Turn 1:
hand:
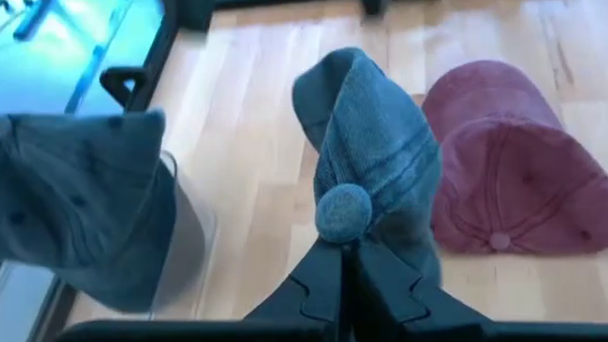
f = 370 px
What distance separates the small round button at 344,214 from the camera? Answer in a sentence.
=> I'd say 9.6 centimetres.
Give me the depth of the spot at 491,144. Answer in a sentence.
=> Its depth is about 33.1 centimetres.
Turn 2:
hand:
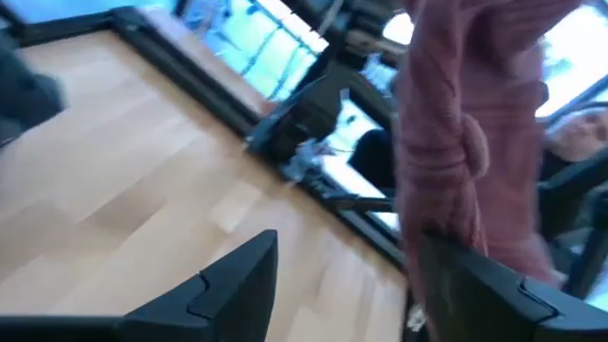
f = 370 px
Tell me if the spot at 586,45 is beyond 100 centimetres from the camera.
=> Yes
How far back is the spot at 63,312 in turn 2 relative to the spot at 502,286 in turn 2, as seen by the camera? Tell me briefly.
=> 28.3 centimetres, approximately.
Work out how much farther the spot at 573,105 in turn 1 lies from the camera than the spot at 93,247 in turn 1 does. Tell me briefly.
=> About 8.6 centimetres further away.
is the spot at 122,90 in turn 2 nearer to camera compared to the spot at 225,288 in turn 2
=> No
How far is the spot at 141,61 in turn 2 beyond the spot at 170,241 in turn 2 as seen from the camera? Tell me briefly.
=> 18.5 centimetres more distance.
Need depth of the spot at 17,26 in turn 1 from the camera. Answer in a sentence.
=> The depth is 246.5 centimetres.
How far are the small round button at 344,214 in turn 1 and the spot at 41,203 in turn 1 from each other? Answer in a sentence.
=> They're about 28.9 centimetres apart.
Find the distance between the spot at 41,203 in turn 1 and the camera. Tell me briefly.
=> 28.7 centimetres or so.
